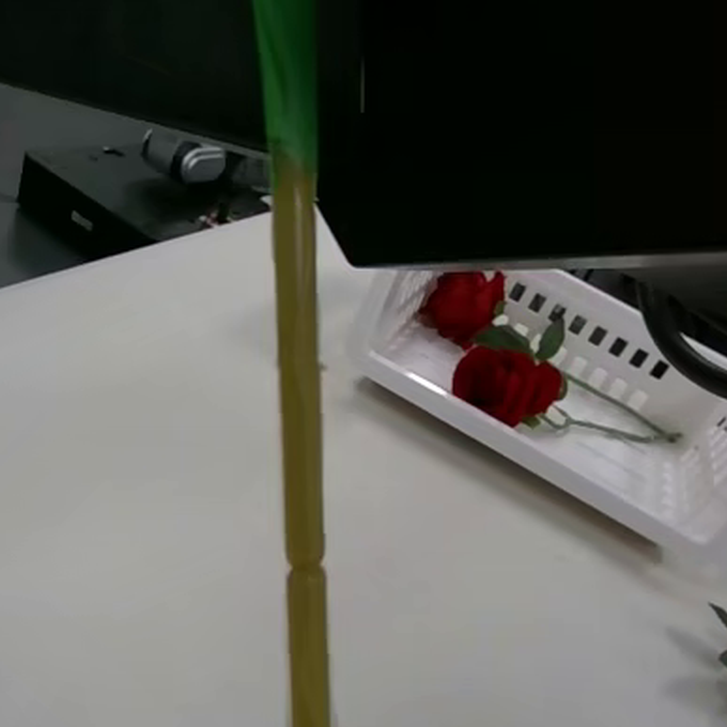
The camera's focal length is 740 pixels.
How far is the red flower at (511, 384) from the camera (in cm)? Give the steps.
Physical size ~ 8.8 cm
Edges: (463, 357), (549, 406)
Apparent size = sqrt((549 - 463)**2 + (406 - 357)**2) = 99 px
Distance from the camera = focal length * physical size / apparent size = 740 * 8.8 / 99 = 65.8 cm
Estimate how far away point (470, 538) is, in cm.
54.8
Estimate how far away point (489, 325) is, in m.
0.775
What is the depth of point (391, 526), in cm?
52.4
